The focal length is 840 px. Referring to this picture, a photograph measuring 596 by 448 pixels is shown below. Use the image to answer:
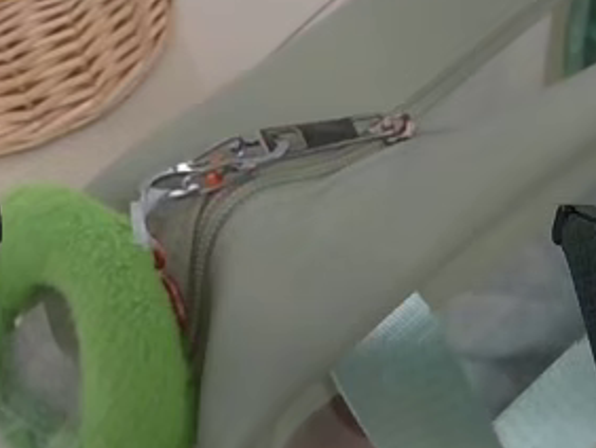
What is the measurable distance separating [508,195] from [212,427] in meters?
0.078

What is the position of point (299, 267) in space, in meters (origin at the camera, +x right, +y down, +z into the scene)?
(0.000, 0.008, 0.164)

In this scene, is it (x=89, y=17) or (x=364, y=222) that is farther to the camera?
(x=89, y=17)

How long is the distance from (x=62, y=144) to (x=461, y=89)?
0.251 meters

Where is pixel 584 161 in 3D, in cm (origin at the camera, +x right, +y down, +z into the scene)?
(6.4, -1.4, 19.6)

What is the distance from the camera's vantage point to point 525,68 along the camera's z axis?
22.4 centimetres

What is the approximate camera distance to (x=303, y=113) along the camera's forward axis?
19.8 cm

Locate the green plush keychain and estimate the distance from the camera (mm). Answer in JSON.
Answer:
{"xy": [94, 347], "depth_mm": 149}

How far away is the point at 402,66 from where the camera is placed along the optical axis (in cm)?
21.0

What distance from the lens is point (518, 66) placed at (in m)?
0.223

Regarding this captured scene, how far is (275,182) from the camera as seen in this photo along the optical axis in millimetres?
178

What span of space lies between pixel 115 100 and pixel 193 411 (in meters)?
0.284

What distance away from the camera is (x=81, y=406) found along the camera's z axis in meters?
0.153

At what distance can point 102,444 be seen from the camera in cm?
14.9

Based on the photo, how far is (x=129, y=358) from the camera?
0.150m

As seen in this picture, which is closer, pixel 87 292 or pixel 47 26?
pixel 87 292
